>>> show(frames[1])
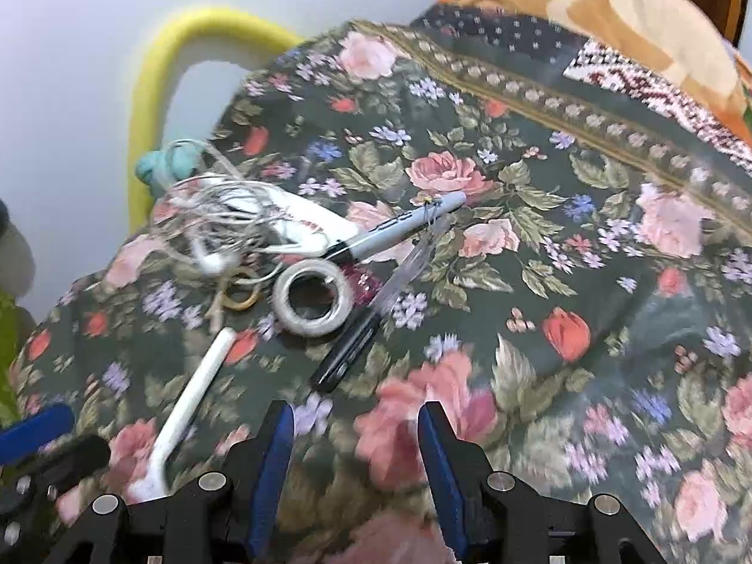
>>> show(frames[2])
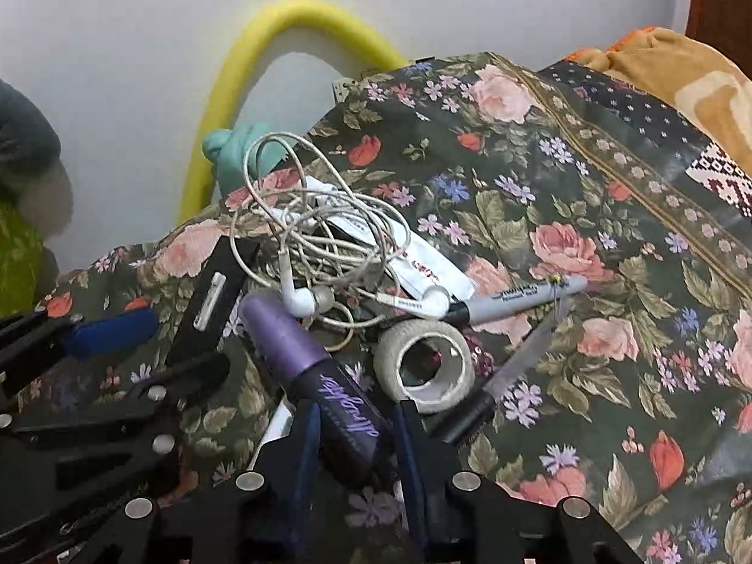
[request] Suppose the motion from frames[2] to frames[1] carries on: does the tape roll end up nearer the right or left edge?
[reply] left
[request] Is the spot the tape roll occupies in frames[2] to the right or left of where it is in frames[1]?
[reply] right
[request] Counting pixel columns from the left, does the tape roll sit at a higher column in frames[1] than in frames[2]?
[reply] no
